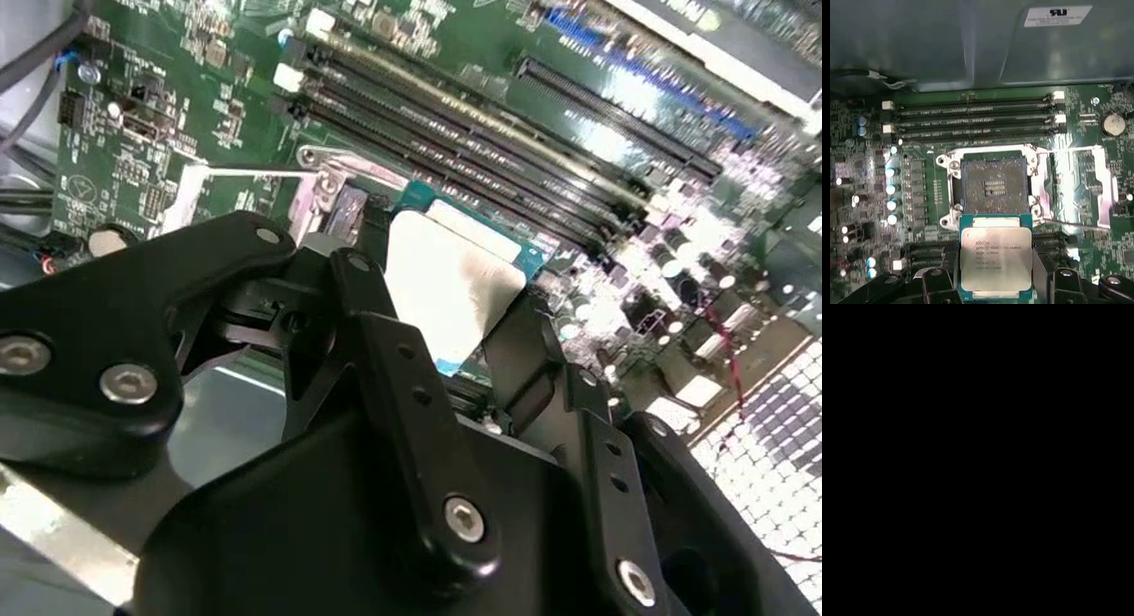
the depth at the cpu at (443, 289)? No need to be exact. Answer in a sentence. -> The estimated depth of the cpu at (443, 289) from the camera is 15 centimeters.
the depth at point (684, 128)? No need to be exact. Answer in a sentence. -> The estimated depth of point (684, 128) from the camera is 20 centimeters.
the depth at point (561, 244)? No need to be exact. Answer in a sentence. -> The estimated depth of point (561, 244) from the camera is 22 centimeters.
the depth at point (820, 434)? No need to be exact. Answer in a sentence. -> The estimated depth of point (820, 434) from the camera is 28 centimeters.
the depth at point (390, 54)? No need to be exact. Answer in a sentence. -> The estimated depth of point (390, 54) from the camera is 19 centimeters.
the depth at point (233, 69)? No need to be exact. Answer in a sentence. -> The estimated depth of point (233, 69) from the camera is 19 centimeters.
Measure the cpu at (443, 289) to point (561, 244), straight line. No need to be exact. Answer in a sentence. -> The real-world distance between the cpu at (443, 289) and point (561, 244) is approximately 10 centimeters.
